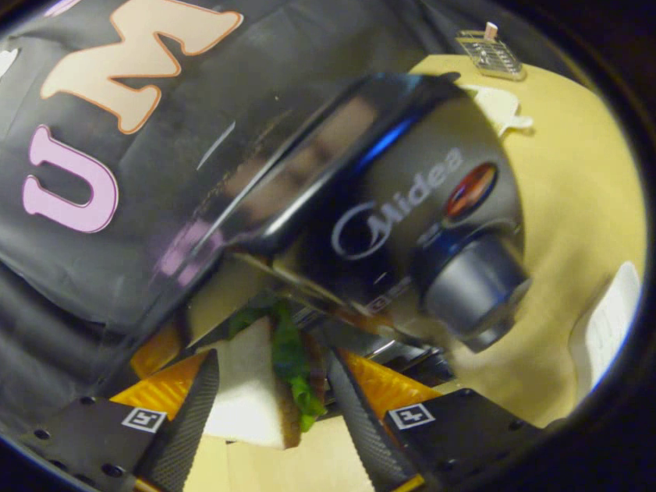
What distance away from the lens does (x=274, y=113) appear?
1.476ft

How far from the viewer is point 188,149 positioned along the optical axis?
0.442 m

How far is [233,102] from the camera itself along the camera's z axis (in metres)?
0.407

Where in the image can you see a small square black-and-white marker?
[143, 419]

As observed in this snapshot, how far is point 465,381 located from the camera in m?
0.141

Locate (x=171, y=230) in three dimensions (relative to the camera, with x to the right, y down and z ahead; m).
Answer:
(-0.391, -0.048, 0.557)

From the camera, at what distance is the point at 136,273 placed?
0.588m

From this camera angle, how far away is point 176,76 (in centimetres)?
32.1

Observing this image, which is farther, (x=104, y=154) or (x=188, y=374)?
(x=104, y=154)

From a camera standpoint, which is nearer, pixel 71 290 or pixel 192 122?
pixel 192 122

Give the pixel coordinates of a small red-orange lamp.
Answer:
(470, 190)

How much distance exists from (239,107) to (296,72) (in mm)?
145

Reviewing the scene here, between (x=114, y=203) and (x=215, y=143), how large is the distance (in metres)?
0.310

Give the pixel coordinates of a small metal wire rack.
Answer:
(491, 55)

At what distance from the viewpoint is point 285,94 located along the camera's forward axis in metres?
0.428

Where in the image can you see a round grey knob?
(476, 288)

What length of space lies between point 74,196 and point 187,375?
0.662 metres

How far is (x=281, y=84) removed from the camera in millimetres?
409

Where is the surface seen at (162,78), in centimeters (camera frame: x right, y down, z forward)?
(-29.3, -38.4, 31.0)

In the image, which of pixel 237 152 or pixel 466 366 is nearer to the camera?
pixel 466 366

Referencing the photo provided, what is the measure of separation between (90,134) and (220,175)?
339 millimetres

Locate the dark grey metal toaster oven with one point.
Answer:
(421, 194)

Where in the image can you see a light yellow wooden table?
(577, 194)
